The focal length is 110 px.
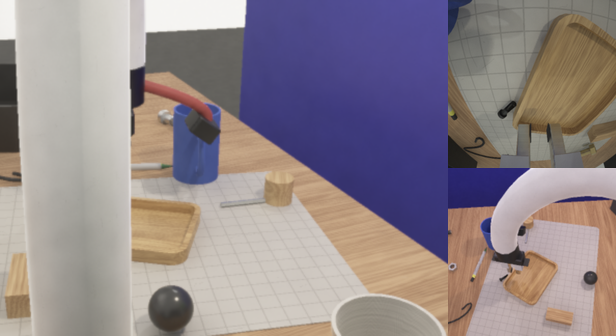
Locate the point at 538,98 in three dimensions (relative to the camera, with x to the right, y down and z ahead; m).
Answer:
(0.008, 0.018, 0.134)

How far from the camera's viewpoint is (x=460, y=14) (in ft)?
0.239

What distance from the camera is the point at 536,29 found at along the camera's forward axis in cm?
8.9

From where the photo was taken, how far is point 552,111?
0.150 m

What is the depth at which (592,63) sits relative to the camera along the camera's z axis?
10.8cm

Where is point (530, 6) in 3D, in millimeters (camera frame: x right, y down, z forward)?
(-1, -63, 77)

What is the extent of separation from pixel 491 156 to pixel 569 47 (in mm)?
369

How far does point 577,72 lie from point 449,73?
0.488 feet

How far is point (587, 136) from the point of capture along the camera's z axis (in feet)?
0.746

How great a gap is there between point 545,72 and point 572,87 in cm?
4.1

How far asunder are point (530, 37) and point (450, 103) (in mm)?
153

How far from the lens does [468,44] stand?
91 mm

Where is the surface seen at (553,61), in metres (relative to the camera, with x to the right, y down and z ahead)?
(0.021, -0.022, 0.105)

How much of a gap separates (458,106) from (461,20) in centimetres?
12.6

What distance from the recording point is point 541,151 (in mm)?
260

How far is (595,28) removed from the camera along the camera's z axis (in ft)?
0.239

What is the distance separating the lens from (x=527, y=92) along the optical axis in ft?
0.359
